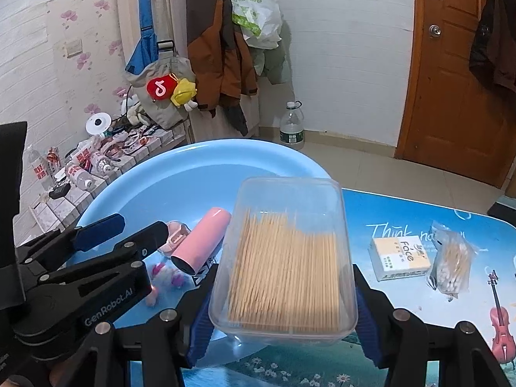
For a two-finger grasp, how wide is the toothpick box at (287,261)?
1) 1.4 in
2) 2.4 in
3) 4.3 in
2
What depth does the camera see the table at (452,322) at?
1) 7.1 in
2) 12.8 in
1
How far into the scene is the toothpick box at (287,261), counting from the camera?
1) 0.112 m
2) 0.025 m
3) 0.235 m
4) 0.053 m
1
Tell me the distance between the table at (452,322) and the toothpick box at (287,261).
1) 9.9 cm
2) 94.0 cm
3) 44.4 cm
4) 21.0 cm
4
